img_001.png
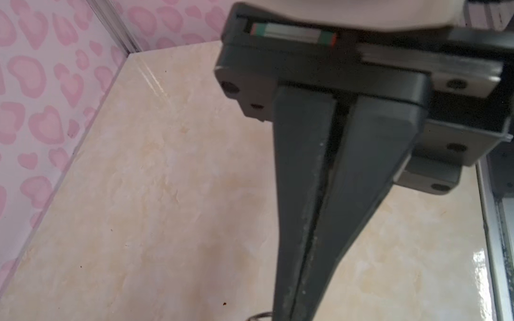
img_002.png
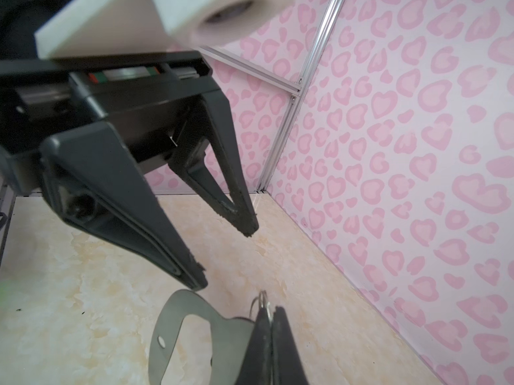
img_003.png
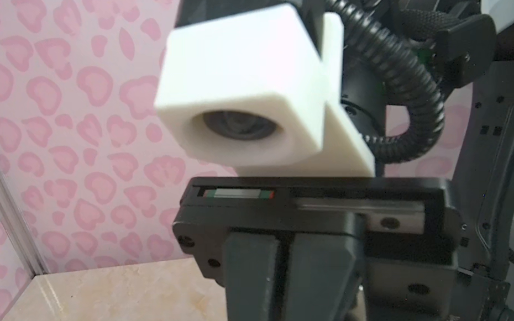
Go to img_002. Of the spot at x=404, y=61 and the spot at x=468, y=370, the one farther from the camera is the spot at x=404, y=61.
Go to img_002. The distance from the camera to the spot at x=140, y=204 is 92 mm.
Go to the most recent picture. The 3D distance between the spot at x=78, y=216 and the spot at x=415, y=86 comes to 799 mm.
